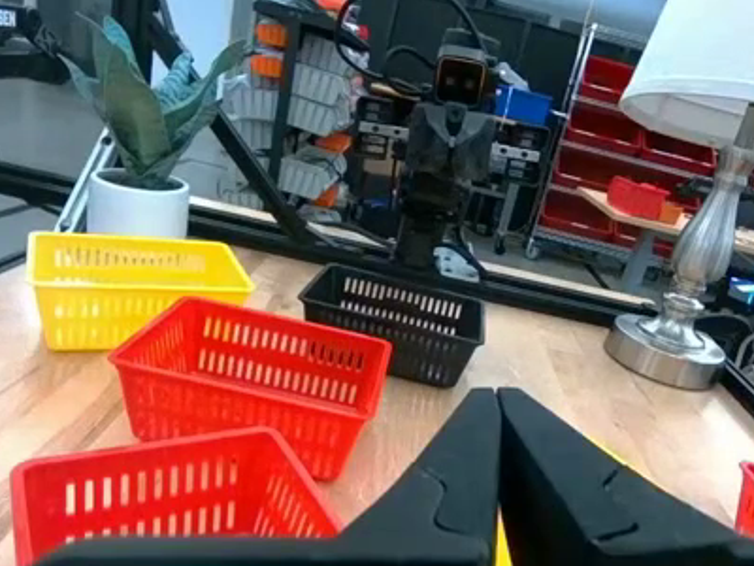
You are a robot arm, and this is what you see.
(1) How far must the end effector move forward until its tips are level with the black basket seen at 417,331 in cm? Tell me briefly.
Solution: Close to 35.7 centimeters.
(2) How far is the top red perforated plastic basket seen at 229,366 laterally from where the fingertips are in cm? Tell me briefly.
Solution: 15.8 centimeters to the left.
(3) Horizontal alignment with the black basket seen at 417,331 requires moving which way, left or right? Tell me briefly.
Solution: That's left.
(4) What forward advance puts the fingertips level with the top red perforated plastic basket seen at 229,366 in cm? Tell me briefly.
Solution: Roughly 30.3 centimeters.
